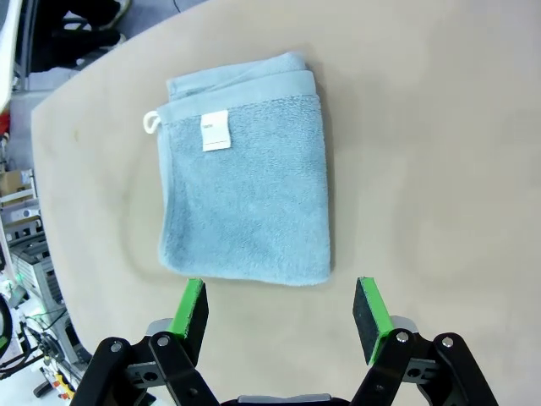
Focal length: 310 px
Prompt: In this picture, how far from the camera is the point at (419,277)? Give it in centimeters. Leave out the unit.
Response: 22.3

Prompt: Camera distance of the point at (122,228)? Give it in centimeters. Leave out the unit.
Response: 39.3

Prompt: Estimate the distance between the camera and the point at (275,22). Give it in centimeters. Leave out the unit.
Response: 23.0

Prompt: The point at (516,280) and the point at (109,29): which of them is farther from the lens?
Response: point at (109,29)

Prompt: What's the depth to the point at (224,323)? Give it in centimeters. Leave out the unit.
Response: 33.8

Prompt: camera to the point at (488,286) distance pls
Give it in centimeters. Leave out the unit.
Response: 19.5

Prompt: dist the point at (488,286) to the point at (275,22)? Give it in centimeters. Leave out the unit.
Response: 28.1

Prompt: How far would I have to move to get from the point at (516,280) to the point at (109,29) in a straight line? Give it in centimeters. Leave out the unit.
Response: 212.9

